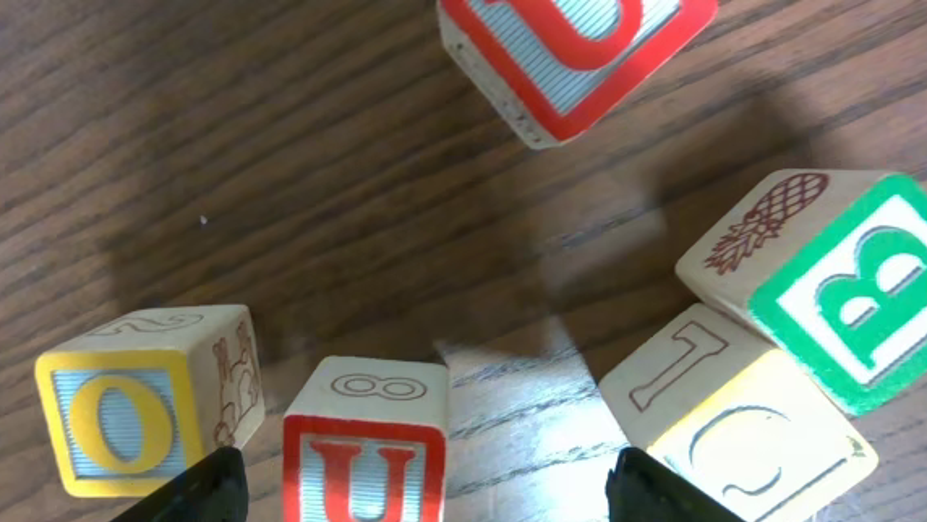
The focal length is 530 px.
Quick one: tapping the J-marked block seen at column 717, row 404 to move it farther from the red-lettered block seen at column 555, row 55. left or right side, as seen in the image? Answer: left
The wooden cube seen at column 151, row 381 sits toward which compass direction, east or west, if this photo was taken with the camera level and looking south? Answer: east
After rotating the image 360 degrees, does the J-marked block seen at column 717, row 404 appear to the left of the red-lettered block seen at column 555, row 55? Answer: no
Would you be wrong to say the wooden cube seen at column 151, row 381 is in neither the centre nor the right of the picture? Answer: no
